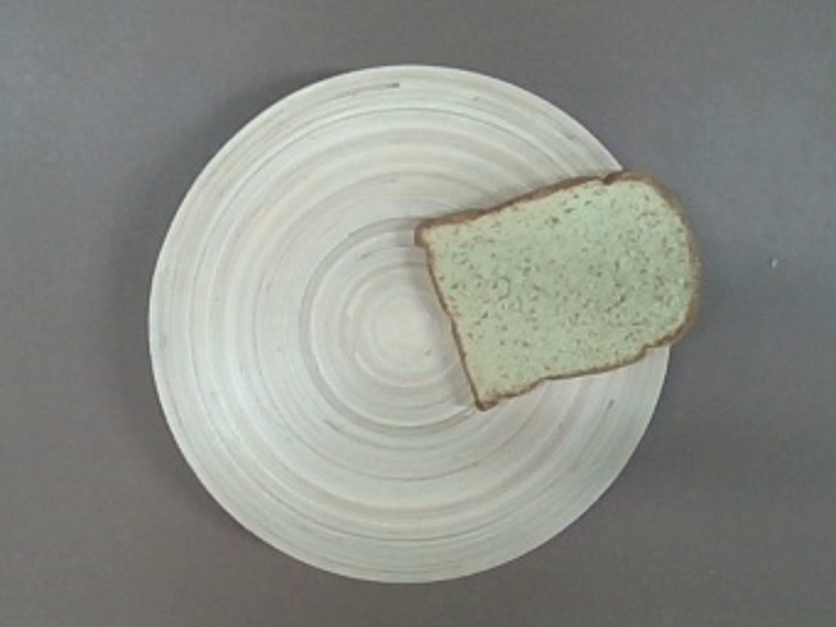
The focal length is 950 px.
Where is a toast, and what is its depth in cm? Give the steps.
Pixel: (567, 282)
Edges: (448, 318), (694, 243)
Apparent span = sqrt((694 - 448)**2 + (318 - 243)**2) = 257 px
Physical span ~ 14.2 cm
Distance = focal length * physical span / apparent span = 950 * 14.2 / 257 = 52.5 cm
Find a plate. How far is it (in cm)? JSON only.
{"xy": [297, 383], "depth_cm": 57.3}
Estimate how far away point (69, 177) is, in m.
0.557
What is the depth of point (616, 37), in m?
0.565
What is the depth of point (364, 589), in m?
0.618
